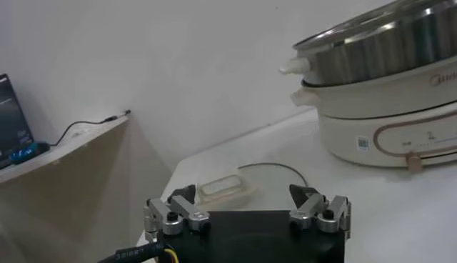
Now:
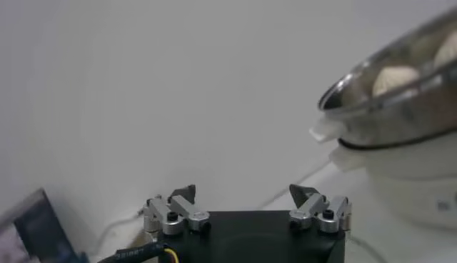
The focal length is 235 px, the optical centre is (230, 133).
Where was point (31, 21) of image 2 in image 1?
out of view
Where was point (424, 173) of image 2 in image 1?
[357, 113]
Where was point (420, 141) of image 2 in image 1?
[362, 81]
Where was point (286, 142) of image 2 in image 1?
[260, 87]
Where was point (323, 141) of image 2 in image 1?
[287, 72]
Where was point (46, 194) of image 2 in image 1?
[10, 77]
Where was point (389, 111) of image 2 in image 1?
[346, 48]
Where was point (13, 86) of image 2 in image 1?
out of view
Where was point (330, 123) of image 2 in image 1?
[297, 59]
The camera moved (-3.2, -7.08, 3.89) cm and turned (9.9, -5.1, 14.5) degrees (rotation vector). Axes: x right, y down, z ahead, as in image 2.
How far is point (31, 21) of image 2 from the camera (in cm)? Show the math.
In image 1: out of view, so can't triangulate
Depth: about 69.7 cm
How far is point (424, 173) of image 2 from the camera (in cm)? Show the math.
In image 1: (357, 113)
Lens distortion: small
Without the rotation = (357, 113) rotated by (-9.9, 5.1, -14.5) degrees = (379, 118)
Parallax in y = 118 - 173 = -55 px
Pixels from centre = 118 - 133 = -15 px
Depth = (focal length * move down - pixels from centre * move ahead) / parallax = (235 * (-7.08) - (-15) * 3.89) / (-55) = (-1663.8 - (-58.35)) / (-55) = -1605.45 / (-55) = 29.2 cm
